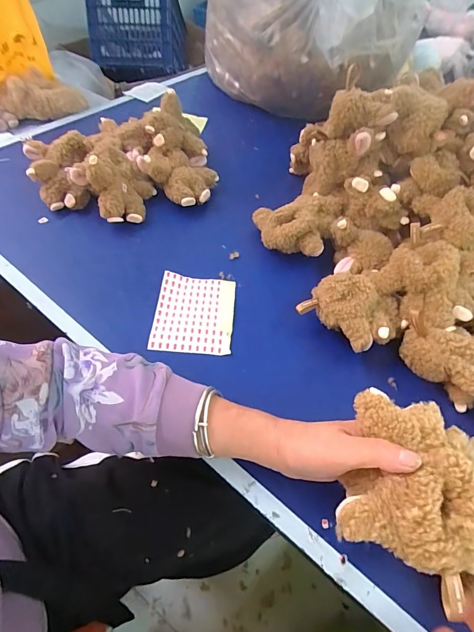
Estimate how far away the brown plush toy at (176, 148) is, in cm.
61.2
